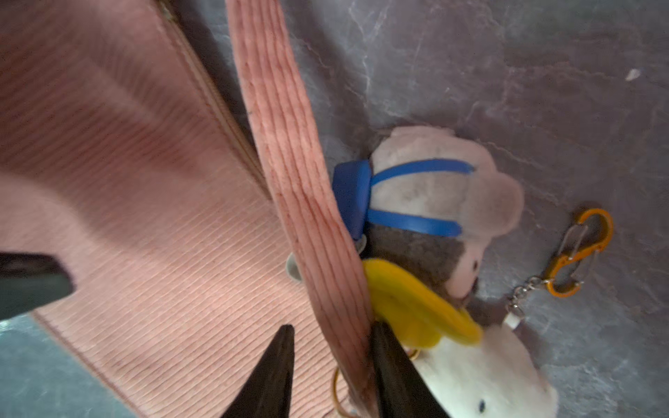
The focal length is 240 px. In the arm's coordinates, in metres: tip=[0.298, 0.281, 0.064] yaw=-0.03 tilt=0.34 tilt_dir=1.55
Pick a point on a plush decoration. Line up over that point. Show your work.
Plush decoration: at (433, 224)
Going straight down, the gripper lands at: (331, 338)
Gap right in the picture ≈ 0.036 m
Gap up in the picture ≈ 0.045 m
Picture right, in the arm's axes = (cos(yaw), sin(yaw)) = (cos(-0.03), sin(-0.03)) = (1.000, -0.030)
Picture up, in the arm's axes = (-sin(yaw), cos(yaw)) = (0.030, 1.000)
Move = gap right × picture right + gap up × picture up = 0.036 × (1.000, -0.030) + 0.045 × (0.030, 1.000) = (0.037, 0.044) m
Target = tip + move = (0.298, 0.281) + (0.037, 0.044) = (0.335, 0.325) m
Length of the move = √(0.037² + 0.044²) = 0.057 m
Lined up before the move (within 0.02 m)? 0.057 ≥ 0.02, so no
